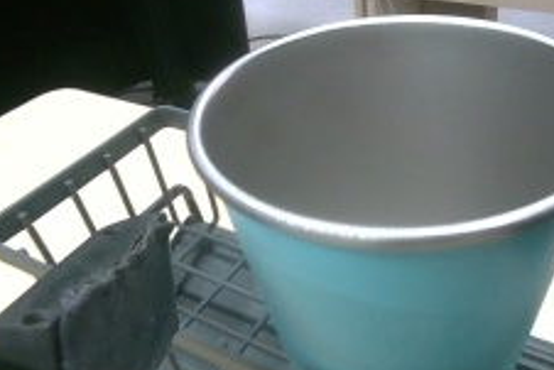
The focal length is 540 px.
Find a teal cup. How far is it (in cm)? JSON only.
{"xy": [405, 140], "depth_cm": 15.3}
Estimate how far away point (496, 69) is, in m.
0.132
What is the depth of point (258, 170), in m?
0.132
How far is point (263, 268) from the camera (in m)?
0.103
